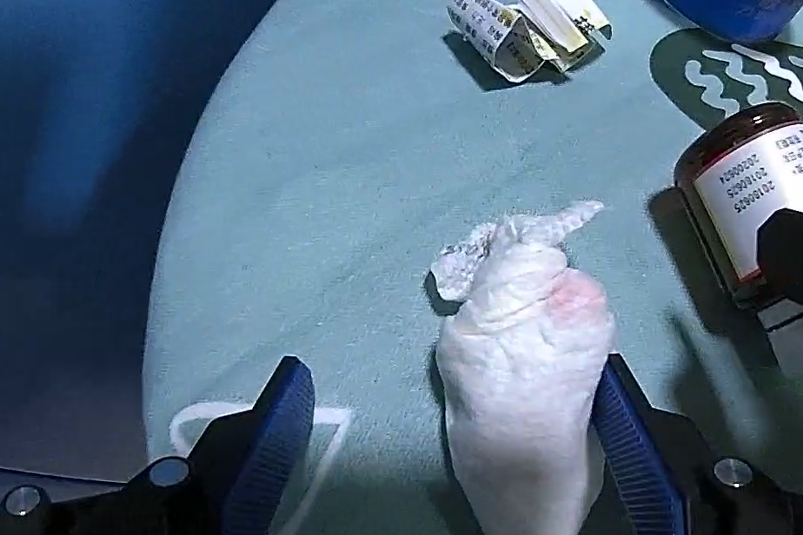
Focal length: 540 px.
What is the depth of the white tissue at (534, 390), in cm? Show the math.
True size ≈ 3.2 cm
Edge pixels: (445, 401), (596, 384)
Apparent size = √((596 − 445)² + (401 − 384)²) = 152 px
Distance from the camera = focal length × true size / apparent size = 540 × 3.2 / 152 = 11.4 cm
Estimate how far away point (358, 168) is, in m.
0.154
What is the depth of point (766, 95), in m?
0.181
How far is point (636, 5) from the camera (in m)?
0.198
